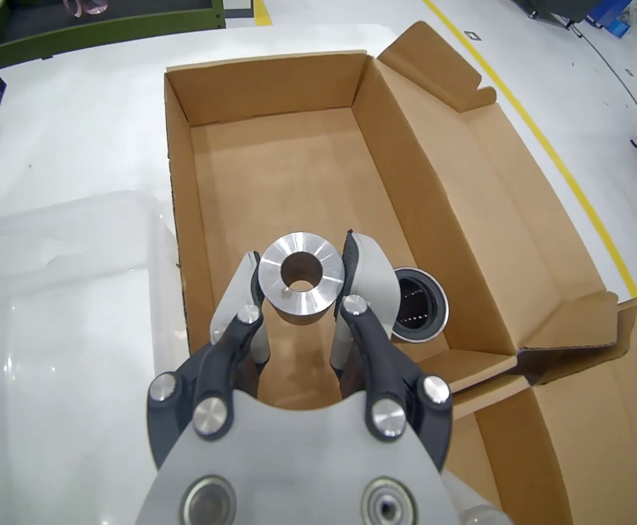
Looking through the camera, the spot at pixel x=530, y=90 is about 153.0 centimeters away.
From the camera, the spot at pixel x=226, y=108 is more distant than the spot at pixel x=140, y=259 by 5.4 centimeters.
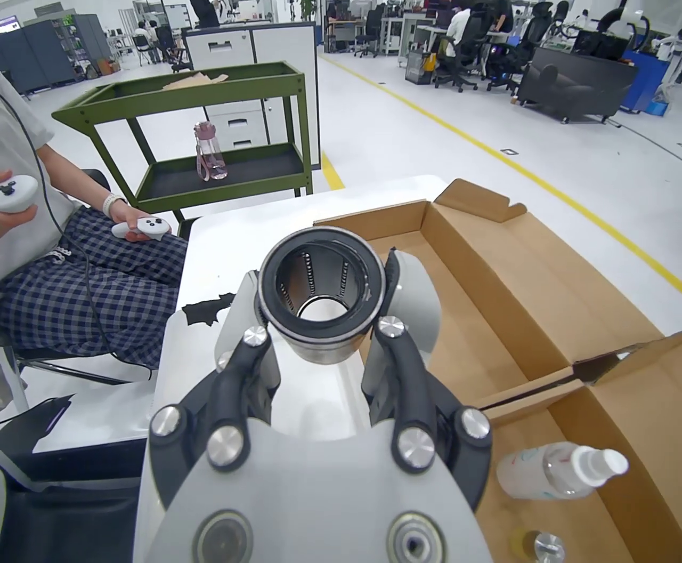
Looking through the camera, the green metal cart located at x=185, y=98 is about 71.1 centimeters away.
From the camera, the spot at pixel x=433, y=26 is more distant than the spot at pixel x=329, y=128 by 99.1 centimeters.
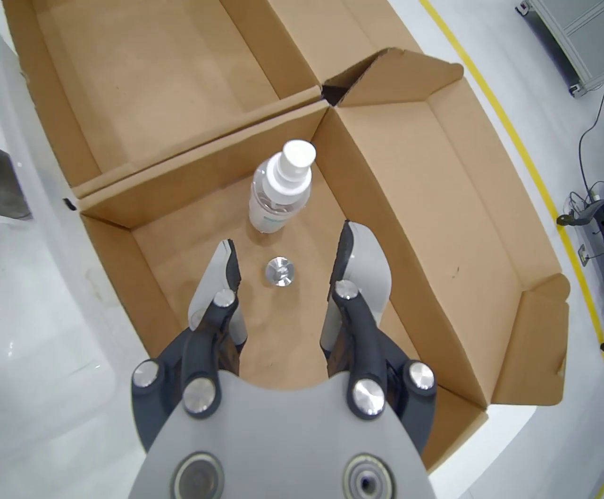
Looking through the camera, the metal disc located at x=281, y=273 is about 23.4 centimeters away.
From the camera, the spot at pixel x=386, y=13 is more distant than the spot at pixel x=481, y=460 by 5.3 centimeters.
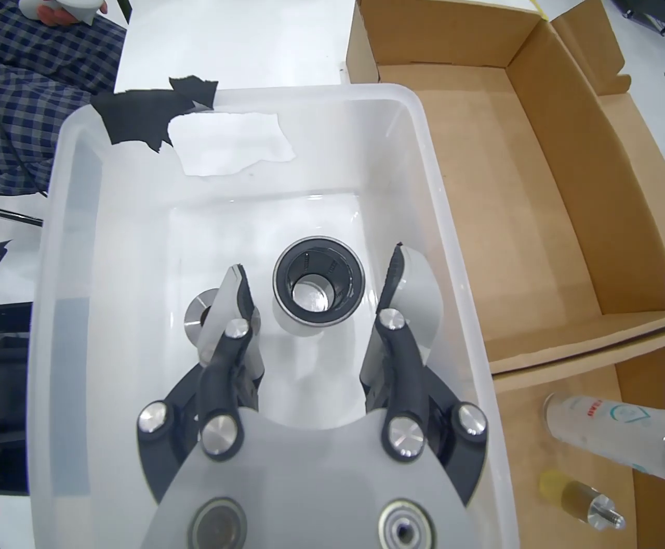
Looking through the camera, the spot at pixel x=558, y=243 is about 22.9 centimeters away.
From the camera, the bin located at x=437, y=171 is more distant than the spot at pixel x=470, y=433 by 6.6 centimeters.
